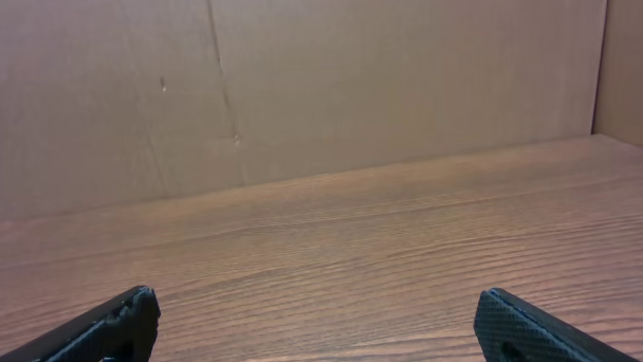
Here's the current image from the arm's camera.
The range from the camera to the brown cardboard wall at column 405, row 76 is 59.6 cm.
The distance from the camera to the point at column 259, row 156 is 62.6 cm.
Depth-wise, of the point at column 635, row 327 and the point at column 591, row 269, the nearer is the point at column 635, row 327.
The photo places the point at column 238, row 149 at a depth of 61.8 cm.
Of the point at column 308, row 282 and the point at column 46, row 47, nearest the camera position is the point at column 308, row 282.
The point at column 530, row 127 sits 64.7 cm from the camera.
